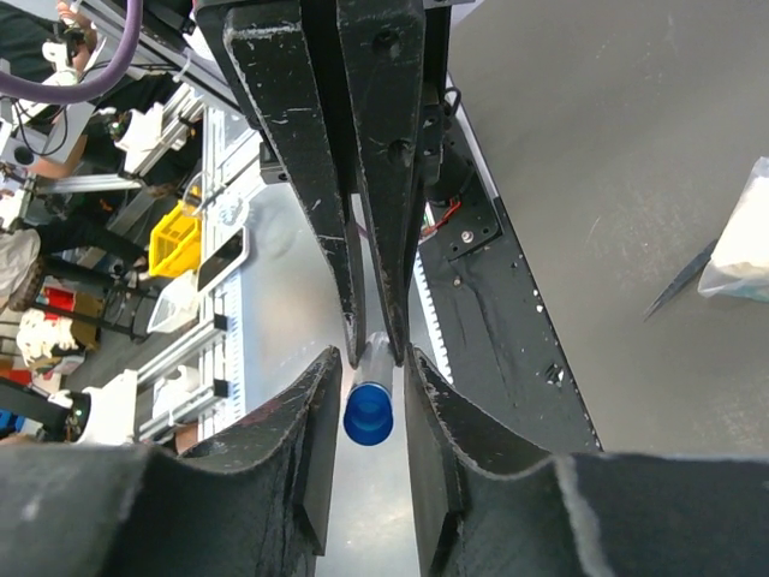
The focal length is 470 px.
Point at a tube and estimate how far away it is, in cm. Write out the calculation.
Pixel: (367, 421)
Opposite edges: (352, 388), (391, 389)
Size in pixels = sqrt((391 - 352)^2 + (389 - 388)^2) = 39 px
True size: about 1.0 cm
Depth = focal length * true size / size in pixels = 470 * 1.0 / 39 = 12.1 cm
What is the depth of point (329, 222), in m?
0.156
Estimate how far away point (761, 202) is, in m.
0.342
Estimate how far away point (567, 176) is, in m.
0.481
